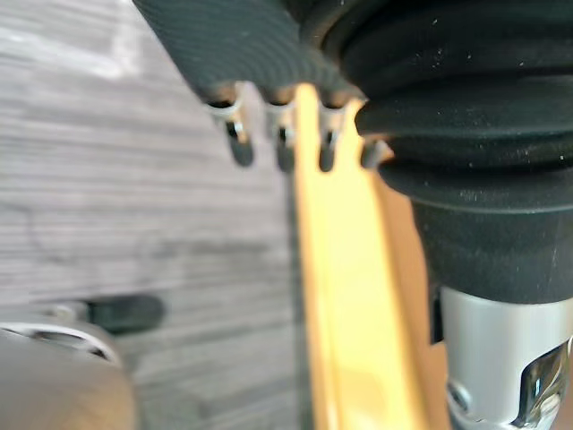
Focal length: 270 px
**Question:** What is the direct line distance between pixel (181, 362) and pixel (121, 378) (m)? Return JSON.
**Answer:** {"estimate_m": 0.316}

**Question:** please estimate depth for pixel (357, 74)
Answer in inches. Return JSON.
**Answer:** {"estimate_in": 2.7}

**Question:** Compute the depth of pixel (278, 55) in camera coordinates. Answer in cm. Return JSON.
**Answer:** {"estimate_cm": 8.5}

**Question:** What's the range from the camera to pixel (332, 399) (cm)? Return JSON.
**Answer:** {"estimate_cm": 40.8}

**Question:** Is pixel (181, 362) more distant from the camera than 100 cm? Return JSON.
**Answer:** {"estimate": false}

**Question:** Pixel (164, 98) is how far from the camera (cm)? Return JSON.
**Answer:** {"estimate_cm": 63.3}

